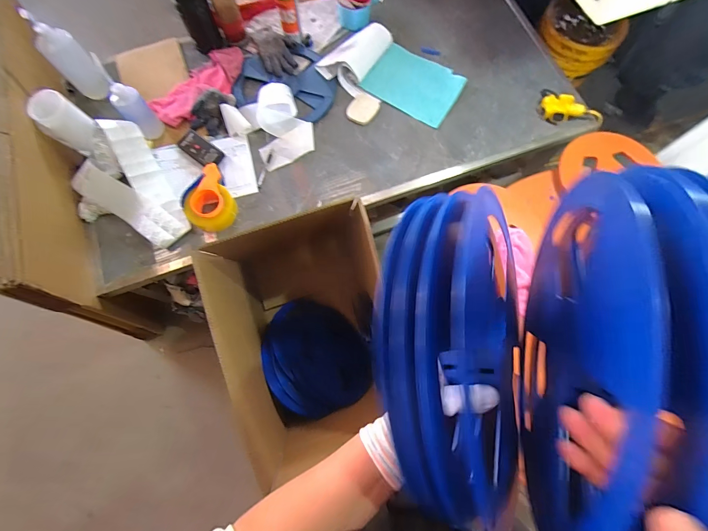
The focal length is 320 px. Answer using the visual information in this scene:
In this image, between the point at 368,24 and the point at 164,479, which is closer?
the point at 368,24

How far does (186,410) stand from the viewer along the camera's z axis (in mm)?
1490

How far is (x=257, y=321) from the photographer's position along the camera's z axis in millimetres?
1093

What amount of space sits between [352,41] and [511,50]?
534mm

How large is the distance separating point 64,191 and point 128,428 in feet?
3.263

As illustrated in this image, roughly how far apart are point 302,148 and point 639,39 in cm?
172.7

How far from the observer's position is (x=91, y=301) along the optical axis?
2.826 ft

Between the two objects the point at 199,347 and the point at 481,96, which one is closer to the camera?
the point at 481,96

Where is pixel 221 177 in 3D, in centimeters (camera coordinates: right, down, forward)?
(-38.4, -25.5, 94.3)

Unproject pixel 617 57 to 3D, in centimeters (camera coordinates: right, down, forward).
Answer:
(132.0, -104.0, 162.3)

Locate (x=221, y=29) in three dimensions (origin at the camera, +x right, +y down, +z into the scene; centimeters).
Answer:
(-43.7, -77.5, 106.7)

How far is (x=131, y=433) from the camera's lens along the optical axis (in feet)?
4.441

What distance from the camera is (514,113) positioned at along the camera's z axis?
103.7 cm

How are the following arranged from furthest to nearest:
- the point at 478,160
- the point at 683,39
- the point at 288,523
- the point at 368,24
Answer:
the point at 683,39, the point at 368,24, the point at 478,160, the point at 288,523

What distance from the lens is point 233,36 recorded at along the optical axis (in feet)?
3.511

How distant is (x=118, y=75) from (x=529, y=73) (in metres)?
1.374

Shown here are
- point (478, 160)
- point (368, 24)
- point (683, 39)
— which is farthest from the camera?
point (683, 39)

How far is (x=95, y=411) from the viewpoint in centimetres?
119.9

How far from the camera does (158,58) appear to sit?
1.110m

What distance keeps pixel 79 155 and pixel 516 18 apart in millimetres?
1476

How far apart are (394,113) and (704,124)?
941mm

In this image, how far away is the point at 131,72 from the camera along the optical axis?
3.637ft
